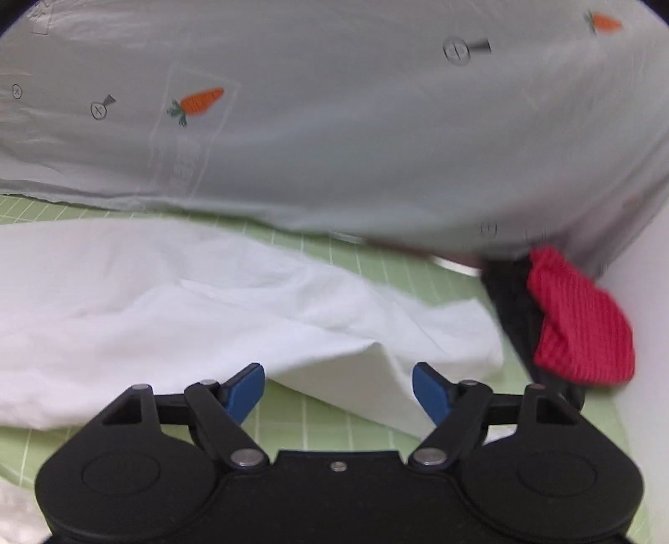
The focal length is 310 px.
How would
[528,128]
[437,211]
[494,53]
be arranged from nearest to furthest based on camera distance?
[494,53]
[528,128]
[437,211]

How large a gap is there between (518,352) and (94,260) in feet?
1.764

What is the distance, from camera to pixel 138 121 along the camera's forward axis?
25.8 centimetres

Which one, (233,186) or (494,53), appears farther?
(233,186)

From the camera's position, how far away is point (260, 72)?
0.238m

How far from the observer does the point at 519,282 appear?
0.422 meters

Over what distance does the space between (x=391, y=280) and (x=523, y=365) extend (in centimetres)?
22.3

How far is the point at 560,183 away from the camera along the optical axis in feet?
1.092

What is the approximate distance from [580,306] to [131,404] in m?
0.540

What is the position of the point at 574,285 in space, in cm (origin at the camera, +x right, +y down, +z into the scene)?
(37.4, -0.8, 39.9)

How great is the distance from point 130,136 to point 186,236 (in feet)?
0.484

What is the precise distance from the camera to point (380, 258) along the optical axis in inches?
16.56

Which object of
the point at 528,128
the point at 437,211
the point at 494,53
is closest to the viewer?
the point at 494,53

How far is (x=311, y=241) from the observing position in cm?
39.2

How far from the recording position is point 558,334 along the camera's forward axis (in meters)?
0.352

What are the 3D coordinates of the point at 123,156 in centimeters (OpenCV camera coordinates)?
(-26.6, -16.4, 28.7)

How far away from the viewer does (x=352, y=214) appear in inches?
14.88

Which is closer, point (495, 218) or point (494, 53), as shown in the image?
point (494, 53)

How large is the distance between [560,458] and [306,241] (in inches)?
14.40

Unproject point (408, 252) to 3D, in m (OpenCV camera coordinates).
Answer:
(0.099, -0.057, 0.450)

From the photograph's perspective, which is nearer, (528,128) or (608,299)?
(528,128)

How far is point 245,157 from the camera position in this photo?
0.313 metres

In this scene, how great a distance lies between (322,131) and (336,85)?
53 mm
